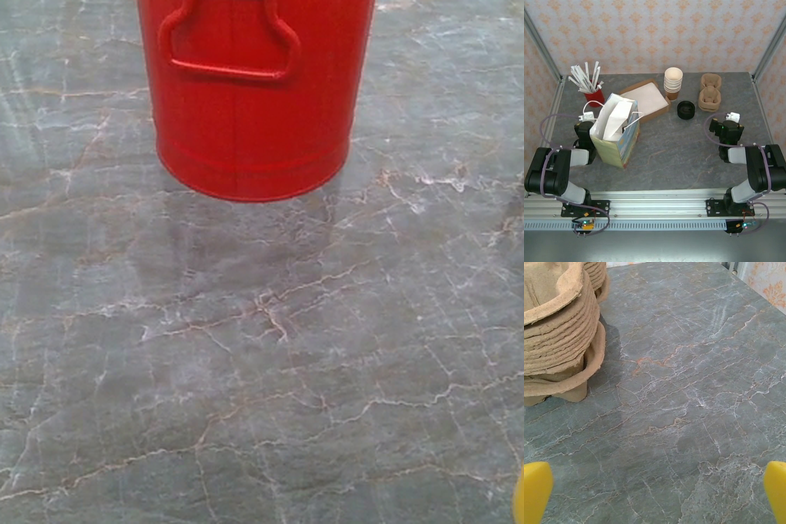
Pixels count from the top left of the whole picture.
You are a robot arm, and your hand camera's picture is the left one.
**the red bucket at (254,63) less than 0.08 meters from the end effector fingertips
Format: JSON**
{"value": false}

